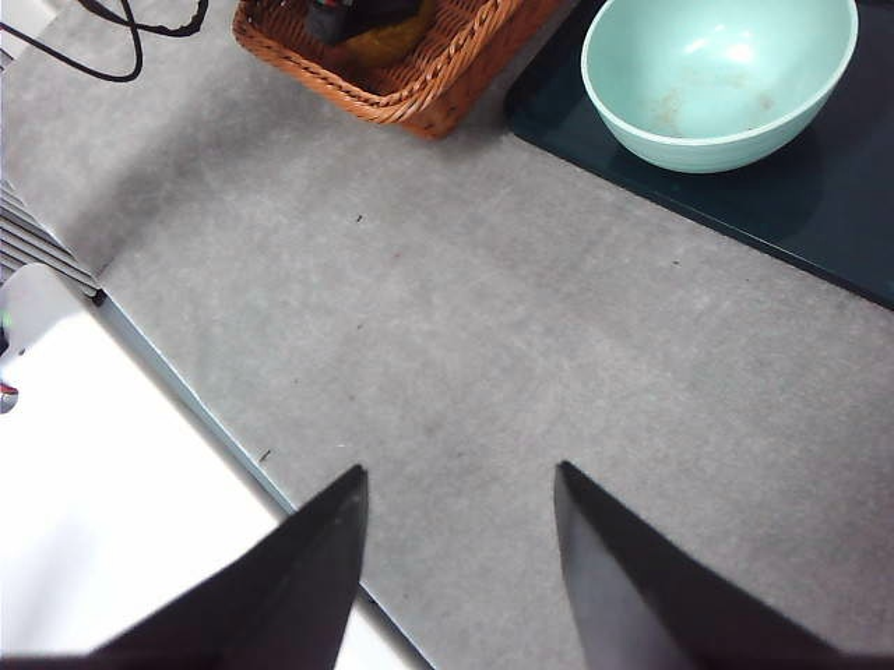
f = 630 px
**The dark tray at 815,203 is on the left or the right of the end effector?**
right

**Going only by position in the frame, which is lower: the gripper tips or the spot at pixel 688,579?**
the spot at pixel 688,579

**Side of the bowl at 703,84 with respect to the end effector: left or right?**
right

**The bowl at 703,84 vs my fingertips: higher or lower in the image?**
higher

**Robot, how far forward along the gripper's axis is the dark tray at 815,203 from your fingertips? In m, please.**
0.205

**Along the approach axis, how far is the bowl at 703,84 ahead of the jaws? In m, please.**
0.274

